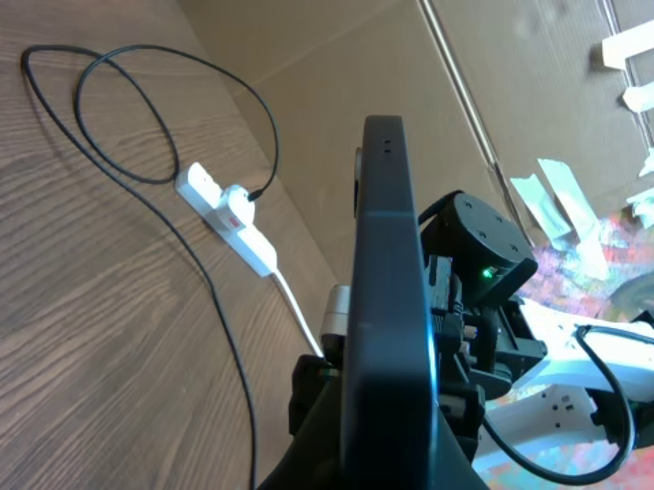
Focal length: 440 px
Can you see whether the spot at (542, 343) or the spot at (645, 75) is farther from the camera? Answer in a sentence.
Comparing how far the spot at (542, 343) and the spot at (645, 75) are from the camera, the farther is the spot at (645, 75).
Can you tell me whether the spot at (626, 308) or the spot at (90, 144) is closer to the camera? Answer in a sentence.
Of the spot at (90, 144) and the spot at (626, 308), the one nearer the lens is the spot at (90, 144).
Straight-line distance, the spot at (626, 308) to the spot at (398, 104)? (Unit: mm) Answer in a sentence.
The straight-line distance between the spot at (626, 308) and the spot at (398, 104) is 703 millimetres.
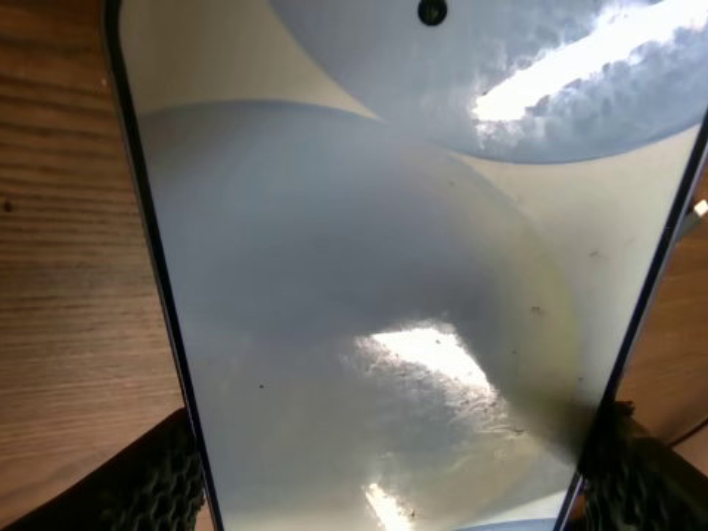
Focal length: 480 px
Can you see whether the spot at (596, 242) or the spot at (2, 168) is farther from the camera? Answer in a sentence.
Comparing how far the spot at (596, 242) and the spot at (2, 168) are from the camera, the farther is the spot at (2, 168).
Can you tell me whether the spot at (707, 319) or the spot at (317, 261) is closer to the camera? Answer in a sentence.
Of the spot at (317, 261) and the spot at (707, 319), the one nearer the lens is the spot at (317, 261).
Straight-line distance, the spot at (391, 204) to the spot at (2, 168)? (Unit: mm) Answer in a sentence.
The straight-line distance between the spot at (391, 204) and the spot at (2, 168) is 127 millimetres.
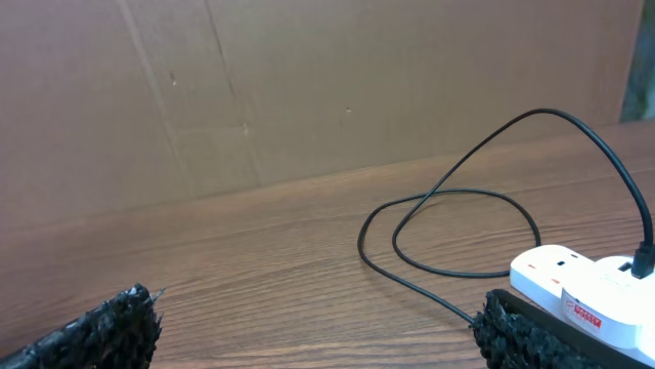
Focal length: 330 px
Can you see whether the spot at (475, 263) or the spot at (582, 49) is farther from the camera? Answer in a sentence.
Comparing how far the spot at (475, 263) and the spot at (582, 49) are from the camera, the farther is the spot at (582, 49).
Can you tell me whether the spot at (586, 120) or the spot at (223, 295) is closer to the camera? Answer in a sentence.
Of the spot at (223, 295) and the spot at (586, 120), the one nearer the lens is the spot at (223, 295).
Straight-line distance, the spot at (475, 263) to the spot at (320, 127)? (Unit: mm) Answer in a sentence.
The straight-line distance between the spot at (475, 263) and the spot at (320, 127) is 360 millimetres.
